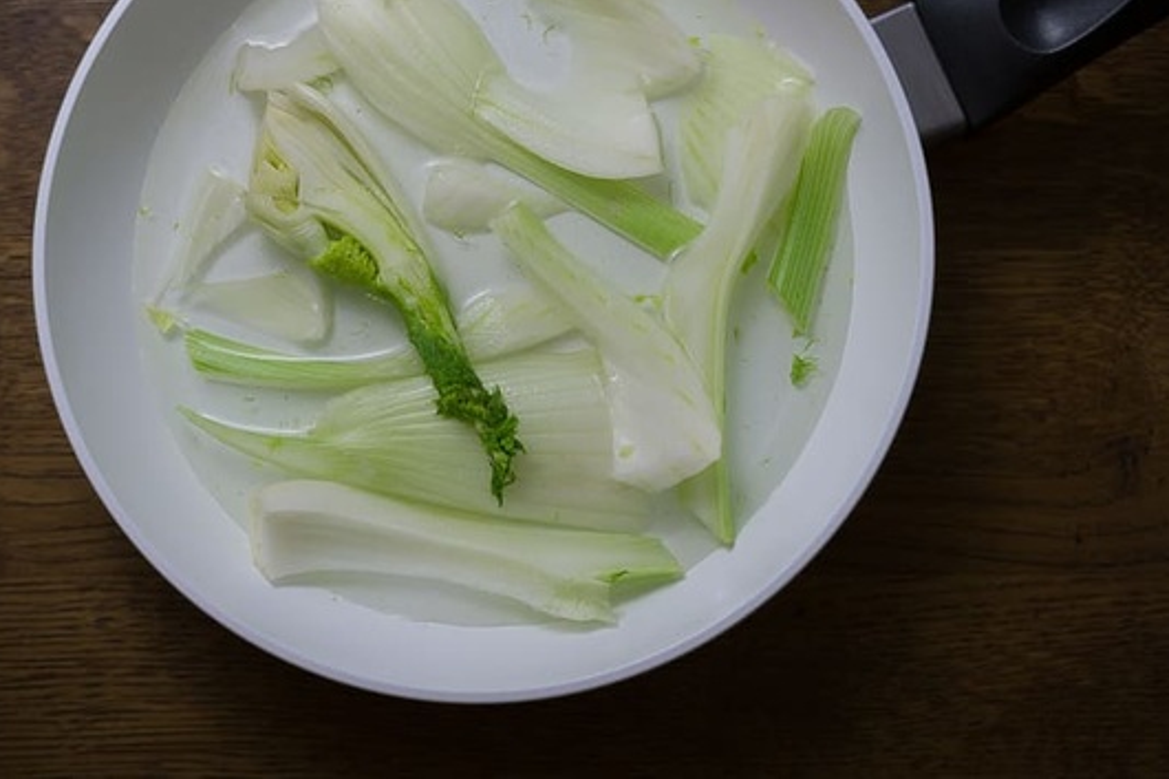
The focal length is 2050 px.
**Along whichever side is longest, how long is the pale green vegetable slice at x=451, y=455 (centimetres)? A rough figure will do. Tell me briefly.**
Best guess, 11 centimetres.

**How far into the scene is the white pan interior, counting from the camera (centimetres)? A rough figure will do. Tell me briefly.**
About 57 centimetres from the camera.

